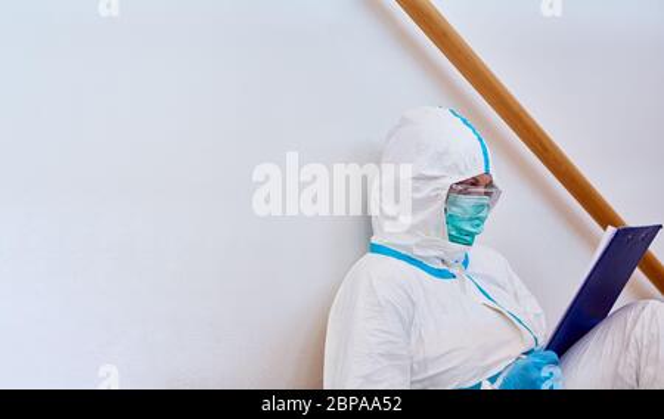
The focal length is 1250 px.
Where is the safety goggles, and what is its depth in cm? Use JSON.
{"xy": [478, 192], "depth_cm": 241.7}
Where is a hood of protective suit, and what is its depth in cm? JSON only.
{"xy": [430, 180], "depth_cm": 236.1}
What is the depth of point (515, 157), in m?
2.65
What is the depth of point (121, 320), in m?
2.30
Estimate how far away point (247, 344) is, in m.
2.40
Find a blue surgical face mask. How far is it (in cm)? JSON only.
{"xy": [467, 217], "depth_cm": 239.1}
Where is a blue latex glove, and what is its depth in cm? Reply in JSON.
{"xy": [533, 372], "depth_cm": 227.8}
